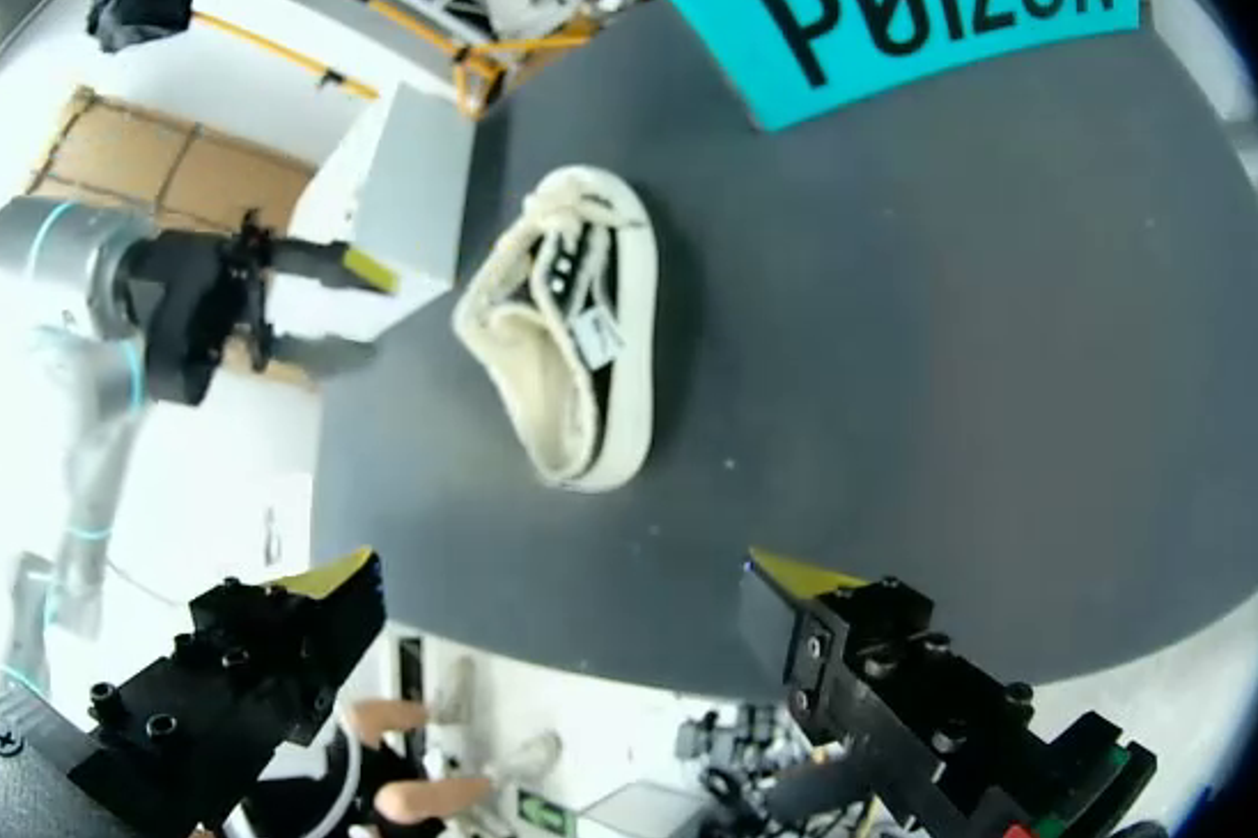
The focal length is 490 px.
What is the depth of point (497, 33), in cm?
201.8
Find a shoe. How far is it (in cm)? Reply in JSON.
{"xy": [563, 317], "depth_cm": 29.1}
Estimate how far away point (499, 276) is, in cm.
34.3
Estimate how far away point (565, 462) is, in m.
0.31
